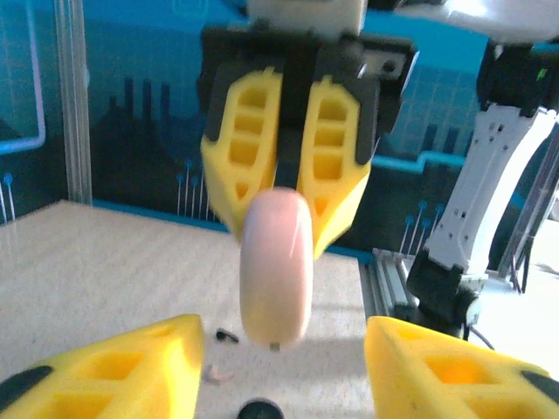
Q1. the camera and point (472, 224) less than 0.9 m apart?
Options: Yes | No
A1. Yes

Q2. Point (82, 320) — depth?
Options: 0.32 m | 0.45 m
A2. 0.45 m

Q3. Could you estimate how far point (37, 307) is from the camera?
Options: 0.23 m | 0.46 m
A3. 0.46 m

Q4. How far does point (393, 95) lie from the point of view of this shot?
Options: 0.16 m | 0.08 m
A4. 0.16 m

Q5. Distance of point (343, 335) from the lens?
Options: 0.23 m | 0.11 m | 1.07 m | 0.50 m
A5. 0.50 m

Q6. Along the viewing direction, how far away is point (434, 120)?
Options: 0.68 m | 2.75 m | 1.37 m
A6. 0.68 m

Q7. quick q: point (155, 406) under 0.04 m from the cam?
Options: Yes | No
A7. No

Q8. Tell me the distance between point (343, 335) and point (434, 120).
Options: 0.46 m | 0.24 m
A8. 0.46 m

